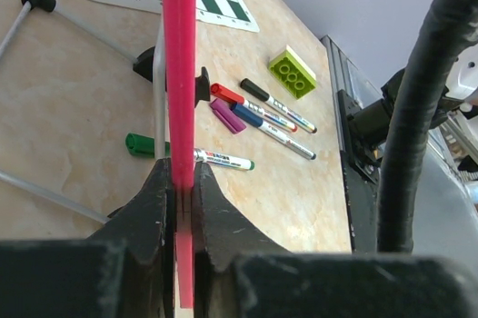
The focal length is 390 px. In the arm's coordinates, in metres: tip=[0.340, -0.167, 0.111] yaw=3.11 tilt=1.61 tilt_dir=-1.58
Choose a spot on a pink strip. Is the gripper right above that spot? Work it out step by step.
Pink strip: at (180, 60)
Going straight down, the gripper lands at: (67, 260)
Offset right in the picture ≈ -0.042 m (measured parallel to the ground, though from here the point appears right of the landing spot)
Offset up in the picture ≈ -0.019 m (measured parallel to the ground, though from here the point appears above the landing spot)
Picture right, in the arm's axes = (cos(yaw), sin(yaw)) = (cos(3.11), sin(3.11)) = (-1.000, 0.032)
Picture up, in the arm's axes = (-sin(yaw), cos(yaw)) = (-0.032, -1.000)
Move = offset right · picture right + offset up · picture up = -0.042 · (-1.000, 0.032) + (-0.019) · (-0.032, -1.000) = (0.043, 0.018) m
New position = tip + move = (0.340, -0.167) + (0.043, 0.018) = (0.383, -0.149) m
Distance to move = √(0.043² + 0.018²) = 0.047 m
Lined up (within 0.02 m)? 0.047 ≥ 0.02, so no
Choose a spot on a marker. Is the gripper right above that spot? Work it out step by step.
Marker: at (247, 84)
Going straight down, the gripper lands at: (67, 260)
Offset right in the picture ≈ 0.168 m
Offset up in the picture ≈ 0.250 m
Picture right, in the arm's axes = (cos(yaw), sin(yaw)) = (cos(3.11), sin(3.11)) = (-1.000, 0.032)
Picture up, in the arm's axes = (-sin(yaw), cos(yaw)) = (-0.032, -1.000)
Move = offset right · picture right + offset up · picture up = 0.168 · (-1.000, 0.032) + 0.250 · (-0.032, -1.000) = (-0.176, -0.245) m
New position = tip + move = (0.340, -0.167) + (-0.176, -0.245) = (0.164, -0.412) m
Distance to move = √((-0.176)² + (-0.245)²) = 0.302 m
Lined up (within 0.02 m)? 0.302 ≥ 0.02, so no
